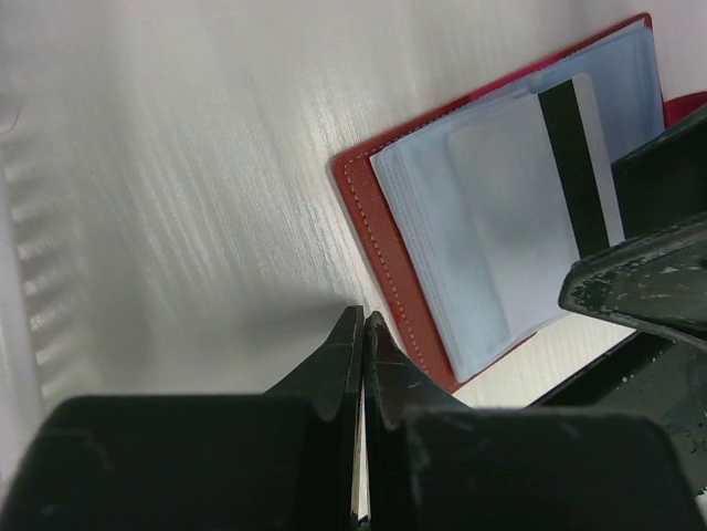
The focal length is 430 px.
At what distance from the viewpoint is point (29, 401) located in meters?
0.12

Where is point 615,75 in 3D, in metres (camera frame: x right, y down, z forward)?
(0.108, -0.080, 0.180)

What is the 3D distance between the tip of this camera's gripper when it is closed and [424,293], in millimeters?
26

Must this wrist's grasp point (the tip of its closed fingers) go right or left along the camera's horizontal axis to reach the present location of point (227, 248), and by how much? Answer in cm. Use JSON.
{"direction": "left", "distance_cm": 4.1}

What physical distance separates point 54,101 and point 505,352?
6.92 inches

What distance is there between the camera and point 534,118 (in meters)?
0.17

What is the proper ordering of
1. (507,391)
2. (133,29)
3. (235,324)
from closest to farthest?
(133,29) → (235,324) → (507,391)

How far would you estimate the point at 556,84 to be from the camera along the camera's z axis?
0.553 ft

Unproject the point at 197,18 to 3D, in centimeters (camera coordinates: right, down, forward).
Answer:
(-4.4, -6.8, 11.7)

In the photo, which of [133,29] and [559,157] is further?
[559,157]

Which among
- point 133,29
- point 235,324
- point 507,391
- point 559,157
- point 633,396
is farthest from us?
point 633,396

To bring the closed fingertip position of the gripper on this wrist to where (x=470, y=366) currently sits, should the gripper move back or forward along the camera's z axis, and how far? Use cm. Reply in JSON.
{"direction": "forward", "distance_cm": 2.3}

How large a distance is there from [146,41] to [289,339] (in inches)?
3.74

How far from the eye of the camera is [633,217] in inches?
6.48

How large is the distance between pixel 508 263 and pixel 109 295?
13.7cm

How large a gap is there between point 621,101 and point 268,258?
0.16 m

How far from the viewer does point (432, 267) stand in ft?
0.51

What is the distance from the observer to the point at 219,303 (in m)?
0.13

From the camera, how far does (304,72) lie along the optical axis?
131 mm

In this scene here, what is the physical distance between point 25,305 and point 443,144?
0.13 m

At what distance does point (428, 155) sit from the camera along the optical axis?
15.0cm

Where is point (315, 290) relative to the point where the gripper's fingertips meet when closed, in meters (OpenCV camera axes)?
(-0.016, -0.011, -0.004)

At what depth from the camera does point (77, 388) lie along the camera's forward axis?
12.0 cm

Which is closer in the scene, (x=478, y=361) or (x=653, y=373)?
(x=478, y=361)

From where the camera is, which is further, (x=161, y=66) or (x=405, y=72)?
(x=405, y=72)

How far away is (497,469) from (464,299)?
0.14m

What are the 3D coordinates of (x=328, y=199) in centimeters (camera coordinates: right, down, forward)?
(-1.0, -2.2, 14.1)
